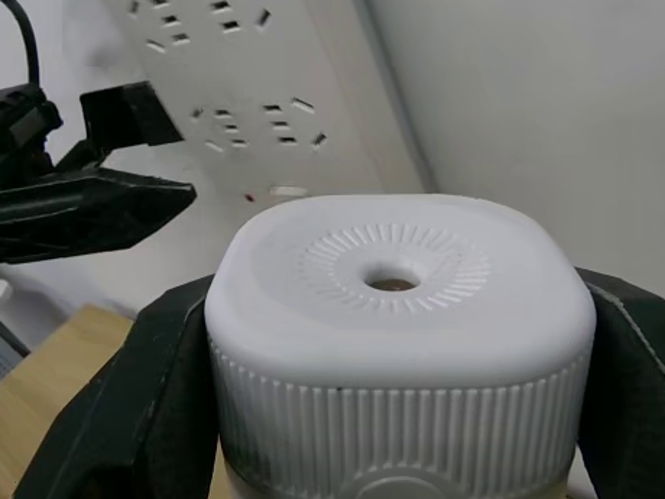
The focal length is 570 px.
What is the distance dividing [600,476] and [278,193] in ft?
0.568

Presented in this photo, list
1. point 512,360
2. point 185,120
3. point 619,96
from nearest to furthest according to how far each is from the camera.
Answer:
1. point 512,360
2. point 619,96
3. point 185,120

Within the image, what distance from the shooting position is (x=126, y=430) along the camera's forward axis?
0.200ft

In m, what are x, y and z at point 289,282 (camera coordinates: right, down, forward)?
(-0.006, 0.005, 0.083)

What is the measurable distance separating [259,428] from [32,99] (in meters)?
0.206

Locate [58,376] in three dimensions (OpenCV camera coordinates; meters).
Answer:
(-0.269, 0.125, 0.560)

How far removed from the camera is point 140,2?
196 millimetres

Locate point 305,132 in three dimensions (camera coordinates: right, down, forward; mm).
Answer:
(-9, -42, 201)

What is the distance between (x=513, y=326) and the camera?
71 mm

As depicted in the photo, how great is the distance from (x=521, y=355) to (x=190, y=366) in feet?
0.138

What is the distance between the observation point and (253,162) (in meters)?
0.229

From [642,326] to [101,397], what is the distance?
0.220 ft

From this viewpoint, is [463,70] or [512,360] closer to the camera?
[512,360]

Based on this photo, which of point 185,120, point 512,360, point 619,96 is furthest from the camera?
point 185,120

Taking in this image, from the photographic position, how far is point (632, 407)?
0.234 feet

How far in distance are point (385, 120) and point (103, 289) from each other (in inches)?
20.02

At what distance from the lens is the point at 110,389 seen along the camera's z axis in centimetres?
6.7

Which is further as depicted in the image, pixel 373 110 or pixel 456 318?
pixel 373 110

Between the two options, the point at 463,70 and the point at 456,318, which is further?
the point at 463,70

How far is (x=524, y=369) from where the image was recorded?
0.067 metres

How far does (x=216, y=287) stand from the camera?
0.272ft

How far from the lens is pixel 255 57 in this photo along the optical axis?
18.8 centimetres

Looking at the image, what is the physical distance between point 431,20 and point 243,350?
0.142 m
